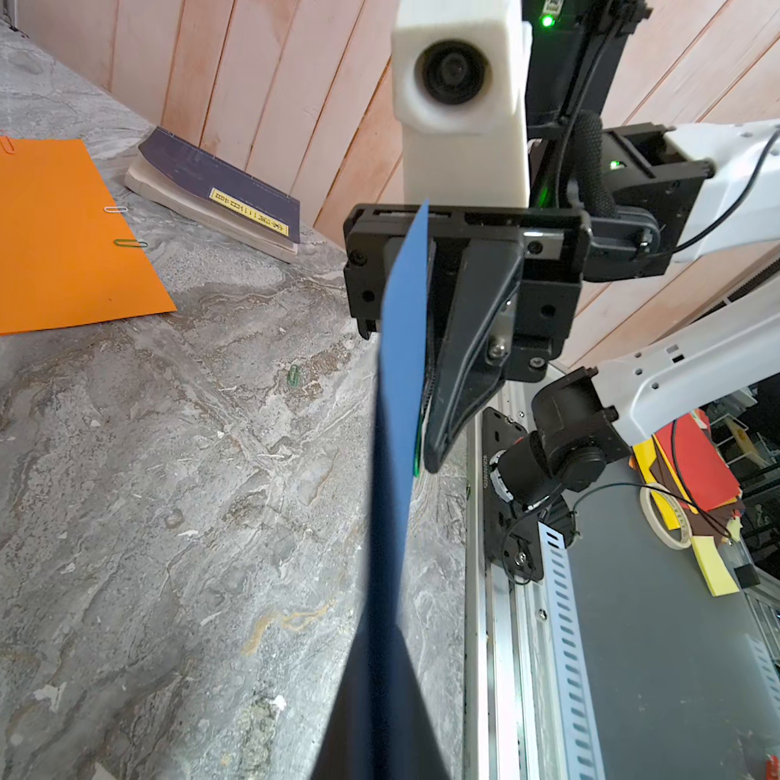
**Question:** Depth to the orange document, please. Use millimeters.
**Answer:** 357 millimetres

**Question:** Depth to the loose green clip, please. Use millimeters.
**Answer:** 426 millimetres

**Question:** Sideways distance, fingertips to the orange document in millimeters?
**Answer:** Left 296 millimetres

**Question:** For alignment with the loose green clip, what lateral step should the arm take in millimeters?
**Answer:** Left 81 millimetres

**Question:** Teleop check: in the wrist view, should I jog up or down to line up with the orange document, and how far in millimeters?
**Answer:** Up 46 millimetres

